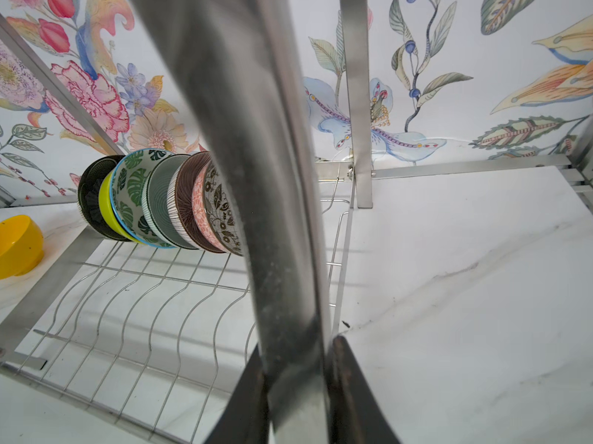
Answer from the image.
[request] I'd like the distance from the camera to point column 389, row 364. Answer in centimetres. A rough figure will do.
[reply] Approximately 23 cm.
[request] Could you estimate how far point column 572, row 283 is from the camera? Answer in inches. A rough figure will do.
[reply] Close to 9 in.
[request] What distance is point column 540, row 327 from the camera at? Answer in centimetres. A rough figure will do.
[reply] 22 cm from the camera.
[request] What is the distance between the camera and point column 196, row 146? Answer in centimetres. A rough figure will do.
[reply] Roughly 45 cm.
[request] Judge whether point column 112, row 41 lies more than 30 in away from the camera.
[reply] no
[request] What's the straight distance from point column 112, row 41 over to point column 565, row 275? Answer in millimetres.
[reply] Best guess: 601 mm.
